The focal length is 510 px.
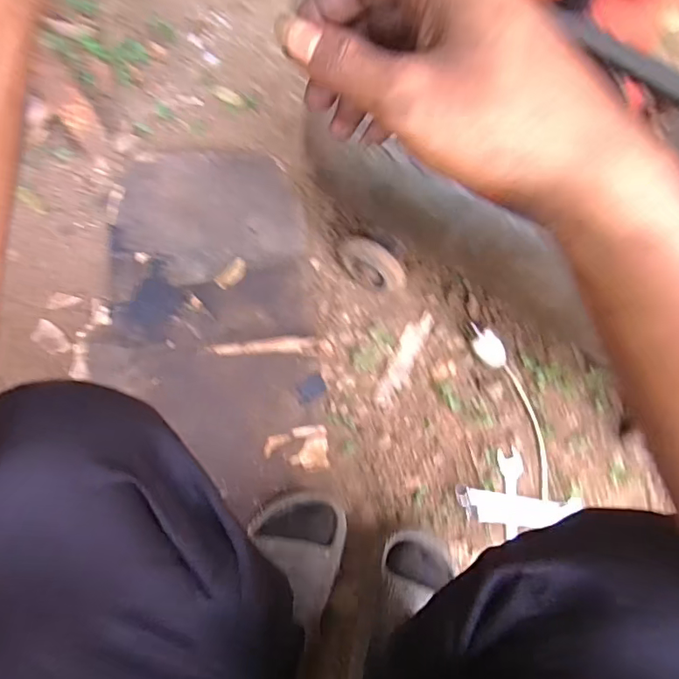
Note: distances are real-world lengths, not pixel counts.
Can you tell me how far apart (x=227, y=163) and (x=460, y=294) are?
0.37m

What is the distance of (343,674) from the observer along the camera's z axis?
1.916 feet

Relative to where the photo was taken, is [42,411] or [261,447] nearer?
[42,411]

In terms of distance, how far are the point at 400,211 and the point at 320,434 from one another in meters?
0.30

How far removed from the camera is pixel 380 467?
2.154 feet

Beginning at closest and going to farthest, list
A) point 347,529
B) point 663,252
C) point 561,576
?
point 663,252 < point 561,576 < point 347,529

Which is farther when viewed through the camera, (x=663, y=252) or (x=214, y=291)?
(x=214, y=291)

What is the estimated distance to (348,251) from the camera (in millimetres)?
648

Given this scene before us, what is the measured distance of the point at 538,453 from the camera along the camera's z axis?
2.174ft

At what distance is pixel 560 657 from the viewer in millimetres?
256

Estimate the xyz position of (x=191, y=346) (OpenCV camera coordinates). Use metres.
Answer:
(-0.190, 0.010, 0.648)

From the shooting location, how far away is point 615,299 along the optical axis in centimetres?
18.9

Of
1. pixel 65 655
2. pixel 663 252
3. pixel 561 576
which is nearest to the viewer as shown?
pixel 663 252

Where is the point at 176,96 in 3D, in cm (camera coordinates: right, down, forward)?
(-22.9, -34.1, 71.0)

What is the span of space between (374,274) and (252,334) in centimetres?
17.6

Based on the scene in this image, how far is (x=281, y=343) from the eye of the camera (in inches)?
26.15

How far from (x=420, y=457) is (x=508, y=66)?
1.818 ft

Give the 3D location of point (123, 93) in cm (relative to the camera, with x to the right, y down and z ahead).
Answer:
(-29.8, -34.0, 70.0)

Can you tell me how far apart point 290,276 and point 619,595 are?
0.53 meters

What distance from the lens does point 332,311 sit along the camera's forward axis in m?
0.69

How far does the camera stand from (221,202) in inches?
27.27

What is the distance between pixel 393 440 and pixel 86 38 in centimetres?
69.4

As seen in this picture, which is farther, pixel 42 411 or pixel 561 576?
pixel 561 576
